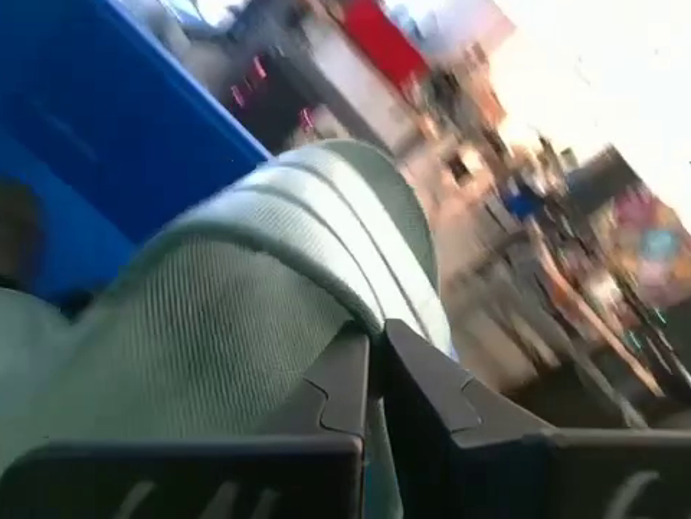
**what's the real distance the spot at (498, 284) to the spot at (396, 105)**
Just about 157.2cm.

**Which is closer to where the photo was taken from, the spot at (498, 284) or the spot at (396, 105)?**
The spot at (396, 105) is closer.

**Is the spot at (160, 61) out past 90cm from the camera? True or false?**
False.

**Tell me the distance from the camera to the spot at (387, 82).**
Maybe 297.5cm.

